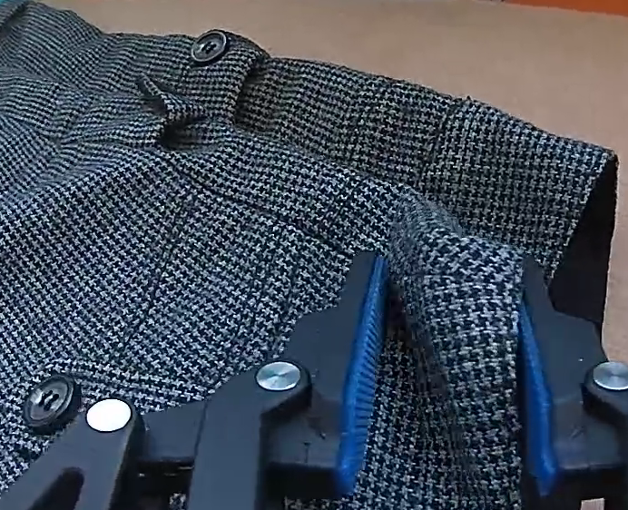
> Camera-to-pants near (116,210) range (mm)? Use a full sentence. (Use "can't see it" if it's out of view.)
From the viewpoint of this photo, the pants near (116,210) are 175 mm away.
> How far from the camera would you say the surface at (352,374) is (mm)? Use a full sentence.
Along the camera's viewing axis, the surface at (352,374) is 85 mm out.
